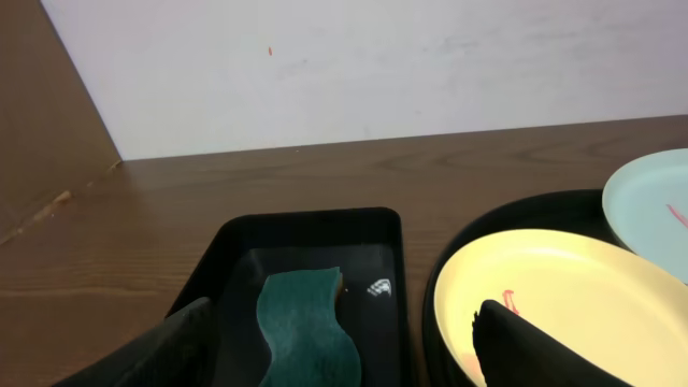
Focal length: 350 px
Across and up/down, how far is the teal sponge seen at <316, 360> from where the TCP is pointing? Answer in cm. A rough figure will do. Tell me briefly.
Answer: Adjust 2 cm to the left and 13 cm down.
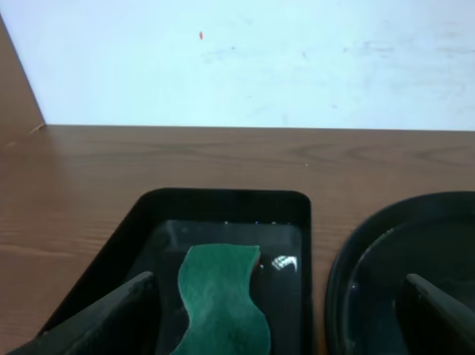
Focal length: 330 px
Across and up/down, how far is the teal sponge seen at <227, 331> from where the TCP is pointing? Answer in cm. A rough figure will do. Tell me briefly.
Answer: Adjust 4 cm to the left and 13 cm down.
